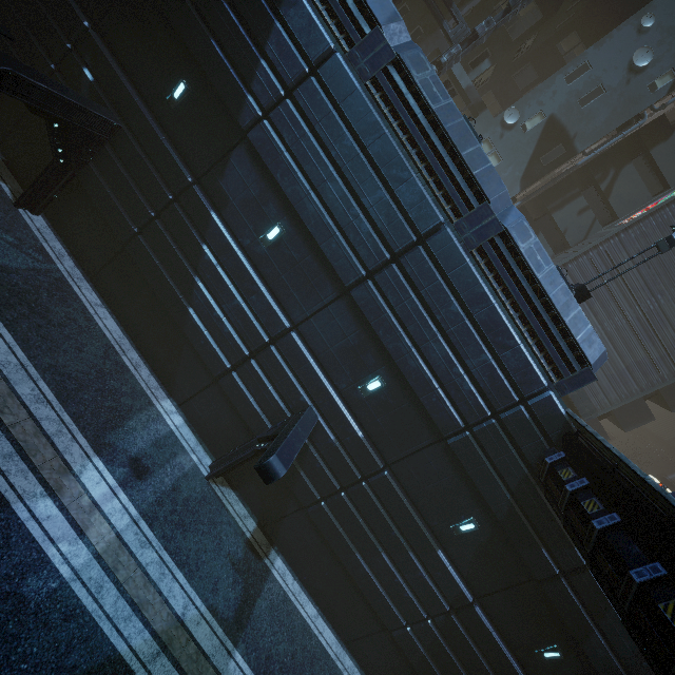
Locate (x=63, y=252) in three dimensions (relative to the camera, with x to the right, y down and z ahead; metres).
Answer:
(-10.43, -3.24, 12.87)

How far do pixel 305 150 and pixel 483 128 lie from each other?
1541cm

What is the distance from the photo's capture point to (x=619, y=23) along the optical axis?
65.9 feet

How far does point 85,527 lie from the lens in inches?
344

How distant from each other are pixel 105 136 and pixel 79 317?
6294mm

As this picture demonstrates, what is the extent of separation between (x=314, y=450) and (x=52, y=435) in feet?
25.7

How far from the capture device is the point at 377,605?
13.1 meters

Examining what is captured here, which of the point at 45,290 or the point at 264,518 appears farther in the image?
the point at 264,518

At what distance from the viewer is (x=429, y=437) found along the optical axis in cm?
1164

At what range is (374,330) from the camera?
11109mm

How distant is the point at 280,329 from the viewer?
38.6 feet

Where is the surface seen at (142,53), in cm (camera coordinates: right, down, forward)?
(-641, -937, 1112)

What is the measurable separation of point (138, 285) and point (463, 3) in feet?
77.2

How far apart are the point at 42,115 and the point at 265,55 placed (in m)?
6.76

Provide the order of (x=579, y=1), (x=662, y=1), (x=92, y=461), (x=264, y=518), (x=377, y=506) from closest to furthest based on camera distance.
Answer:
(x=92, y=461) → (x=377, y=506) → (x=264, y=518) → (x=662, y=1) → (x=579, y=1)

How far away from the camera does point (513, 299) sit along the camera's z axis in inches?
419

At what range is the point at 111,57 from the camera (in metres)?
11.3

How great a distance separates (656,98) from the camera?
18422 mm

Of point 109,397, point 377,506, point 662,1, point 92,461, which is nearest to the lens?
point 92,461

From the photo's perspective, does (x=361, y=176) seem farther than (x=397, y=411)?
No

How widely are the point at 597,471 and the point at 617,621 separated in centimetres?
724

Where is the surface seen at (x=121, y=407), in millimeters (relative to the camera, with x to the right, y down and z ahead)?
(-7304, 2375, 11430)
